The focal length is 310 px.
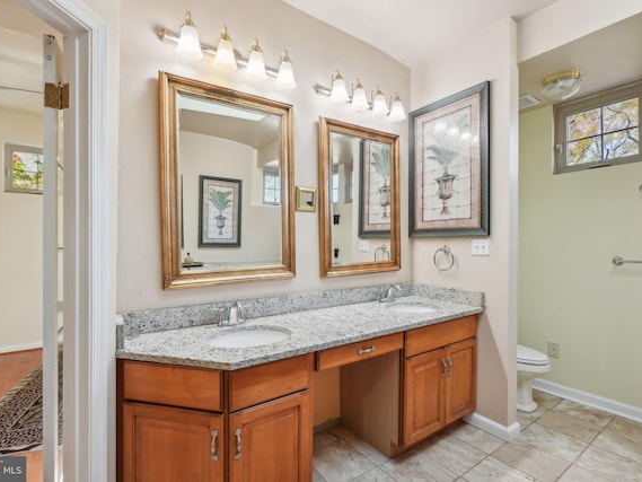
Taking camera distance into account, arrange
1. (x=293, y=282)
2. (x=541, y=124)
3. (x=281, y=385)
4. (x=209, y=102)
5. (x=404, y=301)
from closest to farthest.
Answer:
(x=281, y=385), (x=209, y=102), (x=293, y=282), (x=404, y=301), (x=541, y=124)

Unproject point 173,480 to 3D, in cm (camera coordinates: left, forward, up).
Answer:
(55, 114, -89)

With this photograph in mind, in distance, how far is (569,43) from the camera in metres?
1.79

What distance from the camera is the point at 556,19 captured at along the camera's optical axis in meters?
1.83

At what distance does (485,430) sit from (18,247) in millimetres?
4554

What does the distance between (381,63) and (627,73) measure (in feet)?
5.24

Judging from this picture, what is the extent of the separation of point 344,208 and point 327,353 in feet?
3.30

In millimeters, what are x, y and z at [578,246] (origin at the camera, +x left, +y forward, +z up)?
(-1941, 2454, -43)

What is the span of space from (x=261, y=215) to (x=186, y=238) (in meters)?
0.42

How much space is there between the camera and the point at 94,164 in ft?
3.63

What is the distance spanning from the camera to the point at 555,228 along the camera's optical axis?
2.57 meters

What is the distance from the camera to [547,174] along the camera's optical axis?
261cm

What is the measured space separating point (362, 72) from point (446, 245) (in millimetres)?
1344

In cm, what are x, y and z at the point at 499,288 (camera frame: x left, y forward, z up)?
(-109, 198, -29)

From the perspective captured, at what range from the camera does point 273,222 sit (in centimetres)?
179

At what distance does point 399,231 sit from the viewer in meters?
2.38

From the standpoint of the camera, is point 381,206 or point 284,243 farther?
point 381,206

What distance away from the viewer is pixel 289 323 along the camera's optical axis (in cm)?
161

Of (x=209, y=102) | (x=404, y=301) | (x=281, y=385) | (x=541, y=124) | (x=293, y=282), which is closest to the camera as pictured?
(x=281, y=385)

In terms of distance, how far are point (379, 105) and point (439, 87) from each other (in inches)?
20.7

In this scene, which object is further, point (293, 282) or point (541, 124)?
point (541, 124)

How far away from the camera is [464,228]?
213 cm

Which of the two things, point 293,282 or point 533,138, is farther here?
point 533,138
